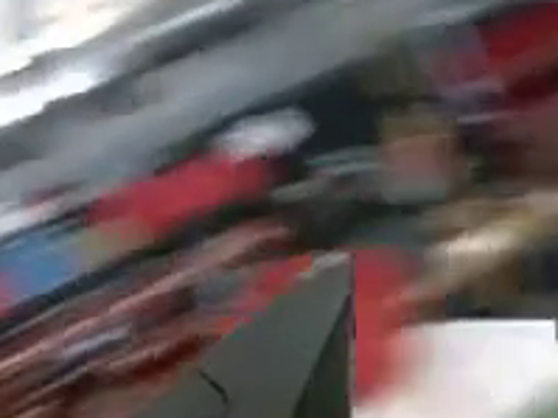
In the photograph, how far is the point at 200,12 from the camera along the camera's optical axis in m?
3.321

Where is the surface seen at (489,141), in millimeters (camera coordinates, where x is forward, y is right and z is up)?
(3145, 741, 238)

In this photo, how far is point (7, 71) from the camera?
3180 millimetres

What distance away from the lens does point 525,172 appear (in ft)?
10.330

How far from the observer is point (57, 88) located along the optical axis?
3.255m

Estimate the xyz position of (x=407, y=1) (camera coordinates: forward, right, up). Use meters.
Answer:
(3.420, 0.498, 0.797)

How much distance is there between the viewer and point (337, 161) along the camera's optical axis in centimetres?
312.6

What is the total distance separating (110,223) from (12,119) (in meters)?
0.636

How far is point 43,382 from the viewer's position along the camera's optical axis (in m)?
2.795

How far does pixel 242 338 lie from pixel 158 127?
3278 millimetres

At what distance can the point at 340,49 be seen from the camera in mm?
3381

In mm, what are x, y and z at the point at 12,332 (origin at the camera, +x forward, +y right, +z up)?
(2817, -782, -359)

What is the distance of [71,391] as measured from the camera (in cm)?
281.5

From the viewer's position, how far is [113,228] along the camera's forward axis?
2.945 metres
